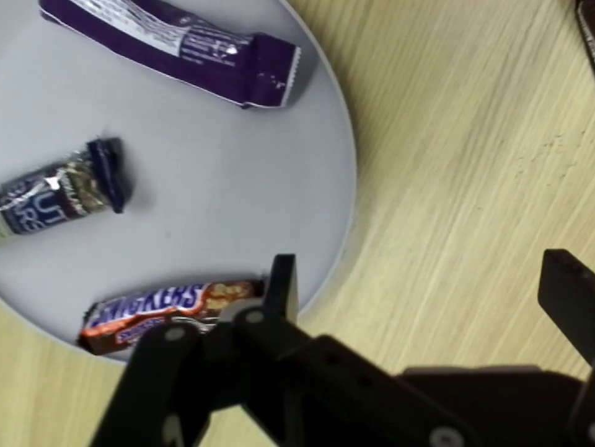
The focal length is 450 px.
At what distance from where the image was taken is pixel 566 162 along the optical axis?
257 mm

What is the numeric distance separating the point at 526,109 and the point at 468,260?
98 millimetres

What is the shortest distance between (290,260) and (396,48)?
16.3cm

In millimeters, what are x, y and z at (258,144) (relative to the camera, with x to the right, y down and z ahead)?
(-23, -48, 275)

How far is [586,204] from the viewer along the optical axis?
0.26 m

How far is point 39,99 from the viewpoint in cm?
28.4

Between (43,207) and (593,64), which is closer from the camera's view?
(593,64)

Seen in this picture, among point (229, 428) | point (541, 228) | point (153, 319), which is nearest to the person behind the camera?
point (541, 228)

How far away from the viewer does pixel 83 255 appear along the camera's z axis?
0.31 m

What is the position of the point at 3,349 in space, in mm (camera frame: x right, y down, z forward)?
(-212, 91, 348)

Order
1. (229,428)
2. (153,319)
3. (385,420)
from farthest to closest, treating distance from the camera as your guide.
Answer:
(229,428) → (153,319) → (385,420)

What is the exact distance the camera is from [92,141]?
11.03 inches

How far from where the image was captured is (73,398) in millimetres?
355

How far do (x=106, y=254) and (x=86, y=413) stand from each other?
0.448ft

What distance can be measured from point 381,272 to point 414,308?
35mm

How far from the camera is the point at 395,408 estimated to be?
2.95 inches

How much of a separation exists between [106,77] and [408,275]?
0.22 meters

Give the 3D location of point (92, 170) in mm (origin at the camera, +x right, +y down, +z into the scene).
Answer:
(-121, -32, 279)

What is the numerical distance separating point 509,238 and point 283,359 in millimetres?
226

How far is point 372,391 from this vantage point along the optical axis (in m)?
0.08

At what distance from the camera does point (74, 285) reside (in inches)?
12.56

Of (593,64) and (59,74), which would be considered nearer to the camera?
(593,64)

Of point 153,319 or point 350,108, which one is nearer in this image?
point 350,108
